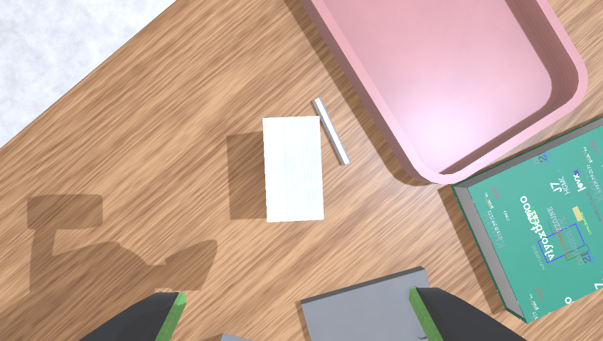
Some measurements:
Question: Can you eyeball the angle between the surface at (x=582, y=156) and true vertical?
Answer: roughly 90 degrees

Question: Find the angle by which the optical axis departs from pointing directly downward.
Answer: roughly 2 degrees

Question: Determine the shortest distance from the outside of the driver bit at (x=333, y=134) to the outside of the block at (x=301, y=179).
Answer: roughly 1.1 cm

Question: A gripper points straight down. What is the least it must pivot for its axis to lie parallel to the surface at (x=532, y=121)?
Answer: roughly 5 degrees

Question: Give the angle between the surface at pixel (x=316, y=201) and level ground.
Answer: roughly 0 degrees

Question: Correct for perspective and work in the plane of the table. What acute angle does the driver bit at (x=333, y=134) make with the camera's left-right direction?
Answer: roughly 65 degrees

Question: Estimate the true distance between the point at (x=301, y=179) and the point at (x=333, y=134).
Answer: roughly 8.5 cm

